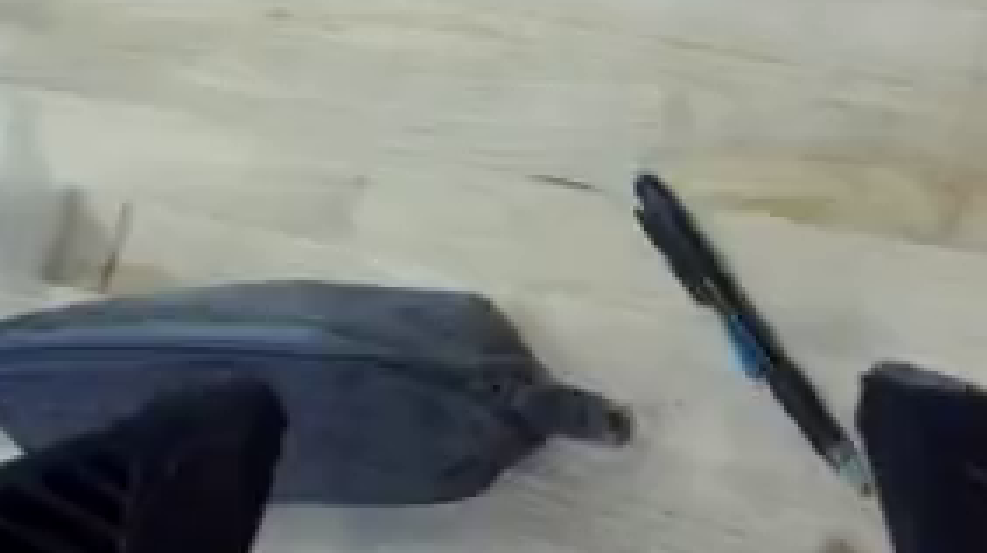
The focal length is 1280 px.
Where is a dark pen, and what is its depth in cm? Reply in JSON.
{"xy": [666, 225], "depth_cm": 48.2}
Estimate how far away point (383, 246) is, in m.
0.535
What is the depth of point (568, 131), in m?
0.518
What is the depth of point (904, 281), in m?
0.452
